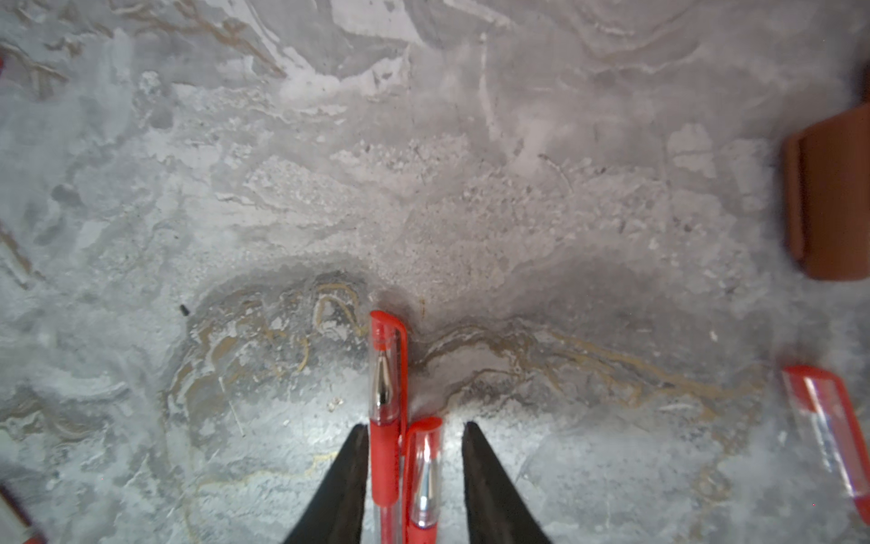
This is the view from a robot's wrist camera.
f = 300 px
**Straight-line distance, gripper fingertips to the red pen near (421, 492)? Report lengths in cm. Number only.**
3.2

